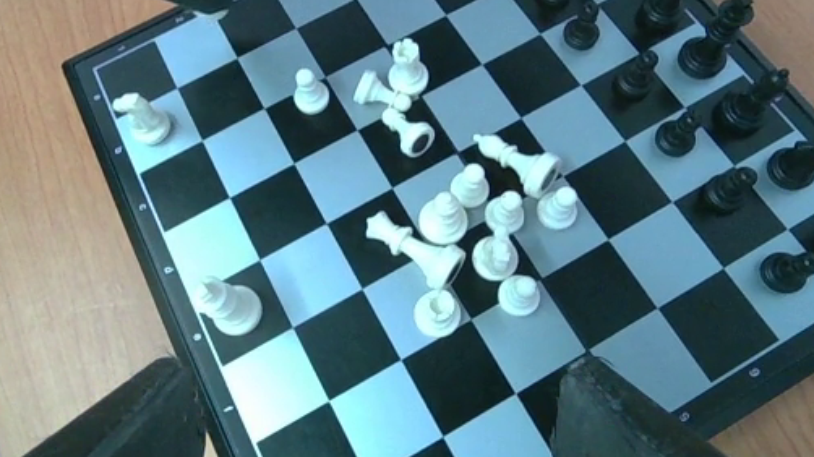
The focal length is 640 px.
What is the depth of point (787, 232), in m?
0.25
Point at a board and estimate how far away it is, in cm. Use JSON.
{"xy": [380, 439], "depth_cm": 23.6}
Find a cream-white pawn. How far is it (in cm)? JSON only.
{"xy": [556, 208], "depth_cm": 24.9}
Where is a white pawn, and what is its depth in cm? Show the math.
Location: (149, 123)
Endpoints: (121, 96), (163, 138)
Apparent span = √((163 − 121)² + (138 − 96)²) = 59 px
Physical span ≈ 2.6 cm
Depth = focal length × physical span / apparent span = 640 × 2.6 / 59 = 28.2 cm
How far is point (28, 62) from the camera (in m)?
0.33
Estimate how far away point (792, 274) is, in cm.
23.7
